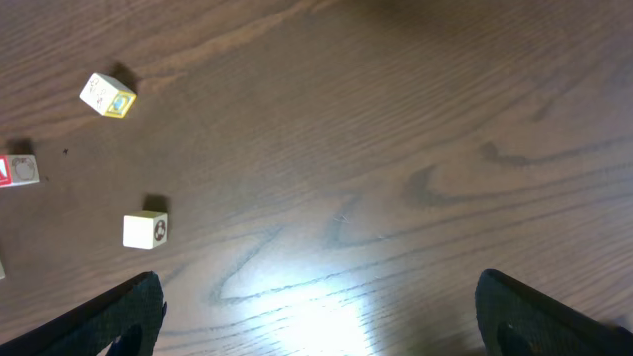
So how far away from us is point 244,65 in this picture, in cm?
It's roughly 32.0 cm from the lens.

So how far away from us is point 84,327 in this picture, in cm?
It's roughly 6.5 cm from the lens.

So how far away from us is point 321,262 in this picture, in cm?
It's roughly 32.7 cm from the lens.

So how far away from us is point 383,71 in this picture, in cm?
It's roughly 30.7 cm from the lens.

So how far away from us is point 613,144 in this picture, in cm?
It's roughly 29.2 cm from the lens.

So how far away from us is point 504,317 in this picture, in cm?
It's roughly 8.2 cm from the lens.

